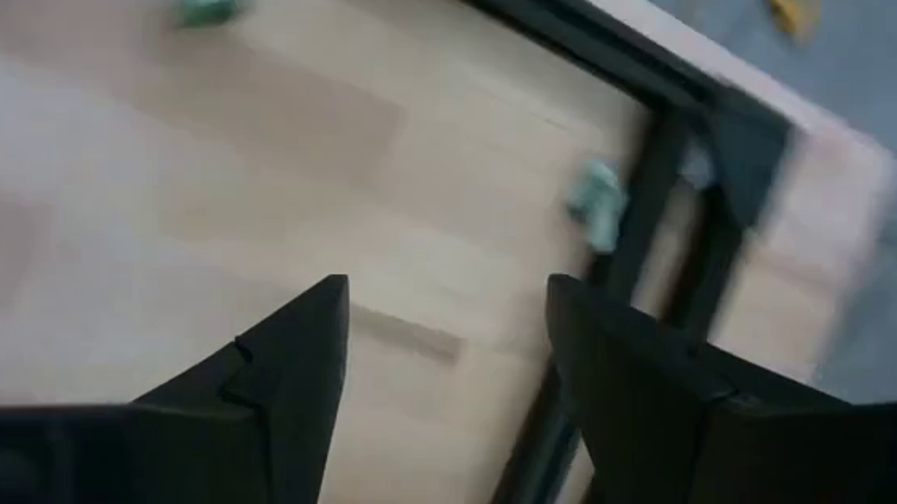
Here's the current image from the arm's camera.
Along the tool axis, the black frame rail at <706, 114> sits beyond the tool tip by 15.4 centimetres.
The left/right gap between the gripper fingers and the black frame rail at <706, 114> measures 13.2 centimetres to the right.
